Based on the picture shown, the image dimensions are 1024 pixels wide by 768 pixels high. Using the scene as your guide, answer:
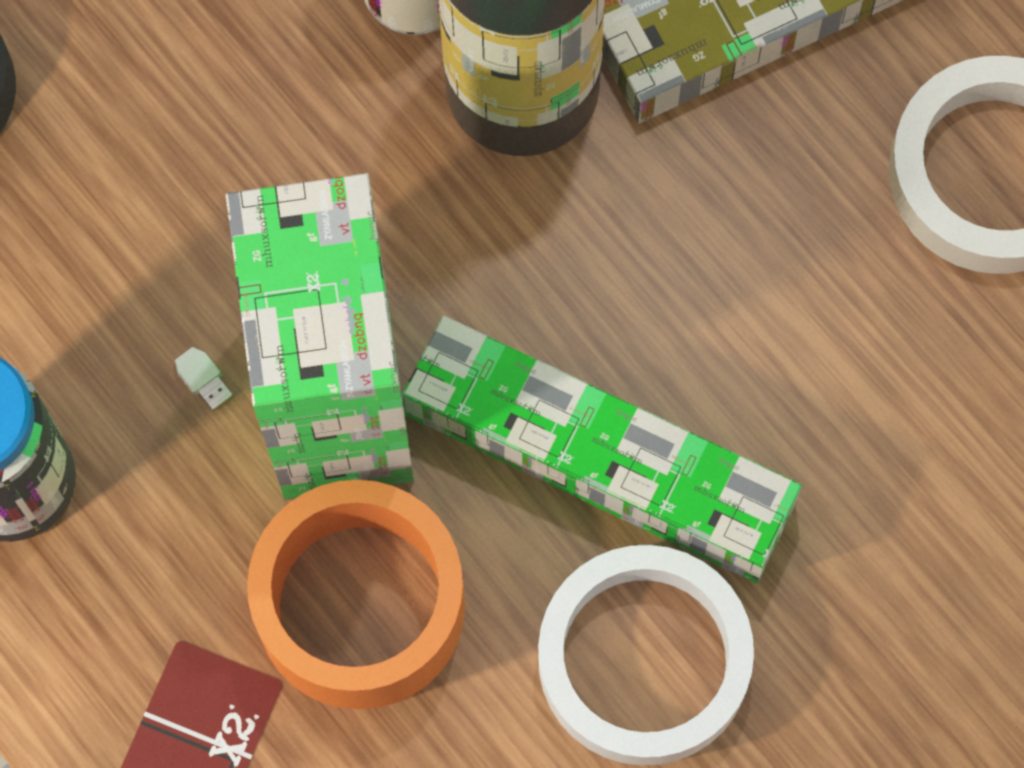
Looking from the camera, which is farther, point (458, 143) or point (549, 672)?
point (458, 143)

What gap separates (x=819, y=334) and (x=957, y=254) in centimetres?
7.6

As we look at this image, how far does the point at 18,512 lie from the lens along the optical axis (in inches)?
53.38

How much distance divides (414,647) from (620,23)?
12.82 inches

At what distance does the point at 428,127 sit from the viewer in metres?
1.463

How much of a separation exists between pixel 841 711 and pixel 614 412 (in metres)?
0.174

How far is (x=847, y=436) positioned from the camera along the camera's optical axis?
4.650 ft

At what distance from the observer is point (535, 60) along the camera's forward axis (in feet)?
4.405

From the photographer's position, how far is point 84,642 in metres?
1.392

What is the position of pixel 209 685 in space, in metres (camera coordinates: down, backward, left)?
(0.140, -1.385, 0.140)

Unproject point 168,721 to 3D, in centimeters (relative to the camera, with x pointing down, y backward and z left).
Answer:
(15.6, -138.1, 15.9)

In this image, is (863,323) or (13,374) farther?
(863,323)

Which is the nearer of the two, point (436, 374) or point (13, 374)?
point (13, 374)

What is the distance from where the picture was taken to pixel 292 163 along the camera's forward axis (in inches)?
57.41

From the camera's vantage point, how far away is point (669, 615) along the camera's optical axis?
54.87 inches

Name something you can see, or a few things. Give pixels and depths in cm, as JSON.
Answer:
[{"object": "plug", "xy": [203, 378], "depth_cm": 142.0}, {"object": "box", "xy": [600, 449], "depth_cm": 137.6}]

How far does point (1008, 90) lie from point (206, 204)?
0.394 m

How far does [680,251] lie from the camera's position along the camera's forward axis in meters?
1.444
